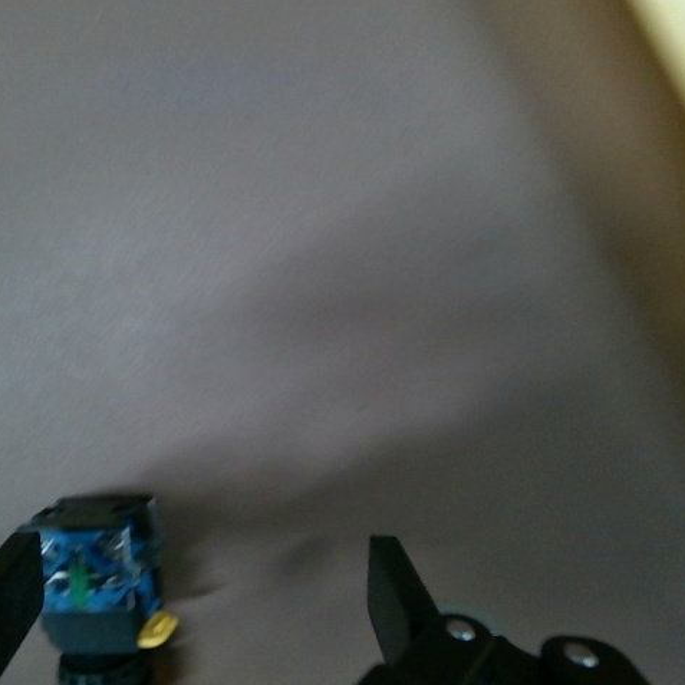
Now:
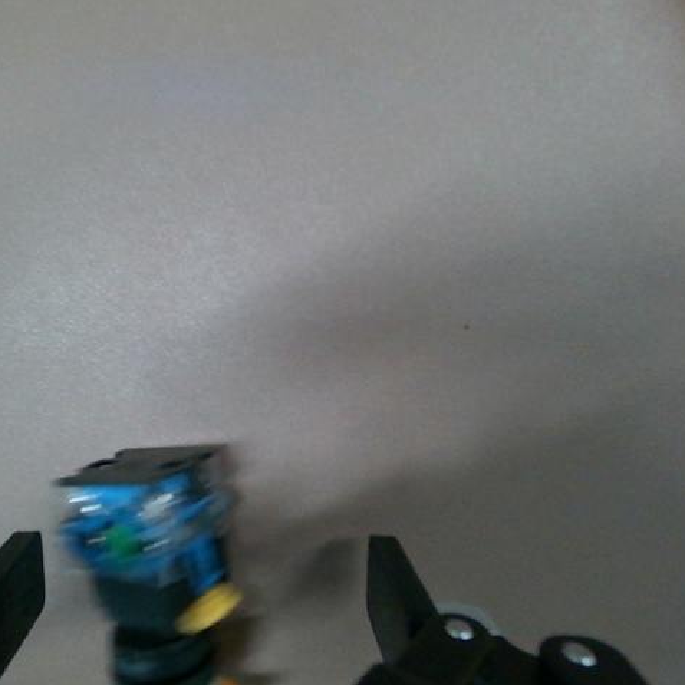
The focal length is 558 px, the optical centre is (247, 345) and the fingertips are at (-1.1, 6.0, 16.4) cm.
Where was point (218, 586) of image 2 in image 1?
[160, 611]
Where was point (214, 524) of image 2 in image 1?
[153, 558]
